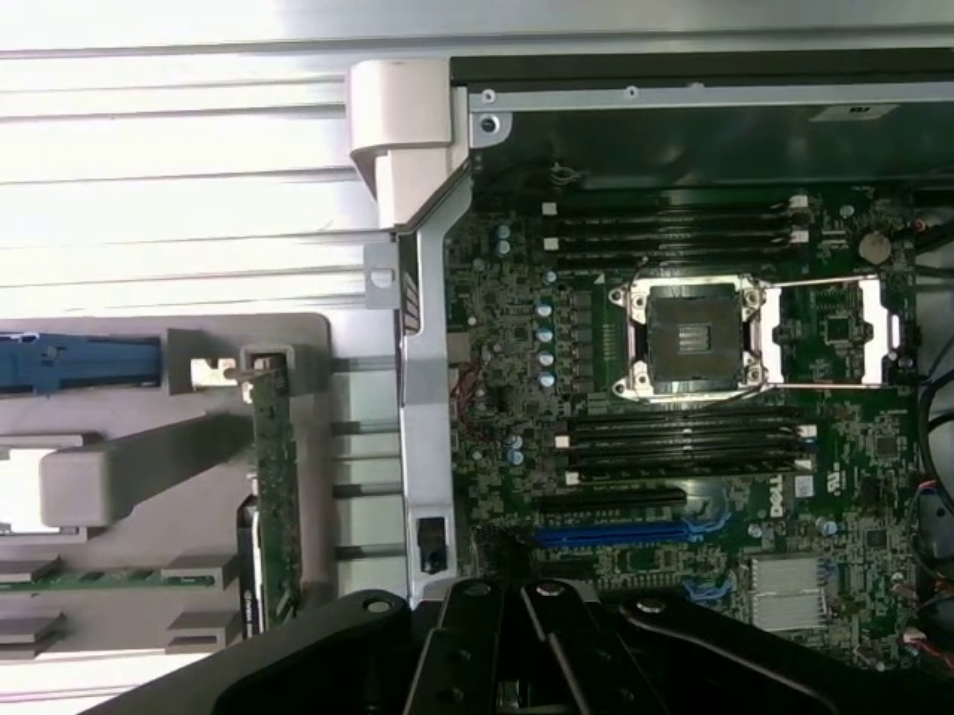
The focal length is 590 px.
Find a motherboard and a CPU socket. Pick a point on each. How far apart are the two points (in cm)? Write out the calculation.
Motherboard: pixel (683, 379), depth ≈ 35.5 cm
CPU socket: pixel (693, 326), depth ≈ 35.4 cm
Difference across the image ≈ 3.2 cm
Depth difference = 35.5 - 35.4 = 0.1 cm
Total distance = √(difference across the image² + depth difference²) = √(3.2² + 0.1²) = 3.2 cm
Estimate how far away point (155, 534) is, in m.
0.362
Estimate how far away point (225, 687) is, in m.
0.076
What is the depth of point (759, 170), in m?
0.320
